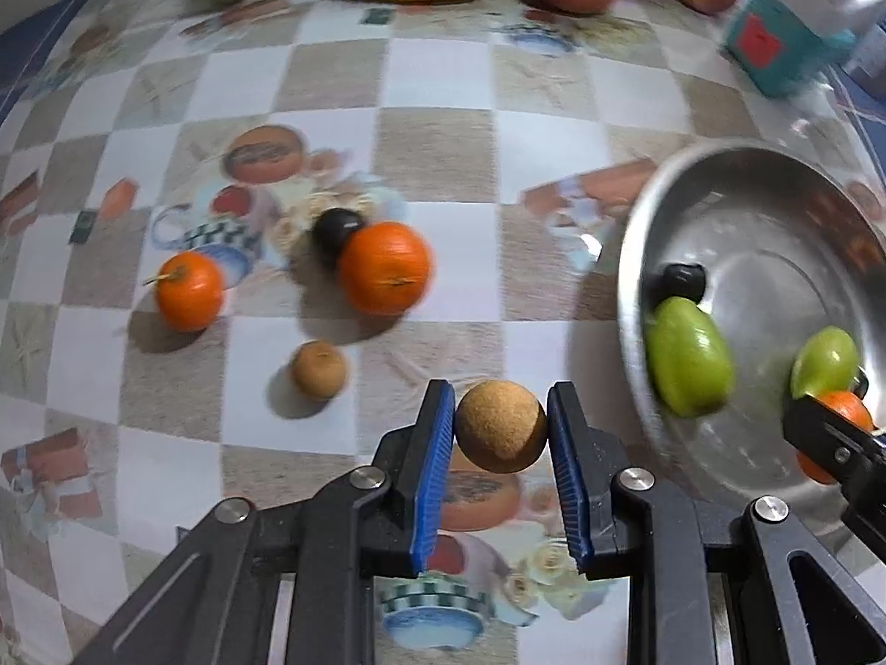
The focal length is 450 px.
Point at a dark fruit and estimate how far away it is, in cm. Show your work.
Location: (335, 228)
Edges: (319, 254), (349, 209)
Apparent span = sqrt((349 - 319)**2 + (254 - 209)**2) = 54 px
Real span ~ 2.5 cm
Depth = focal length * real span / apparent span = 450 * 2.5 / 54 = 20.8 cm
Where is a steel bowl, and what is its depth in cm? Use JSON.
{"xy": [875, 244], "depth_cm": 22.7}
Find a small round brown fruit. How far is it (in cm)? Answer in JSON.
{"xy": [501, 422], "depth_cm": 10.9}
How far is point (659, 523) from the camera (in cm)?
6.2
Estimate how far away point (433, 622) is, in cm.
15.2
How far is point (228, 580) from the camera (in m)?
0.047
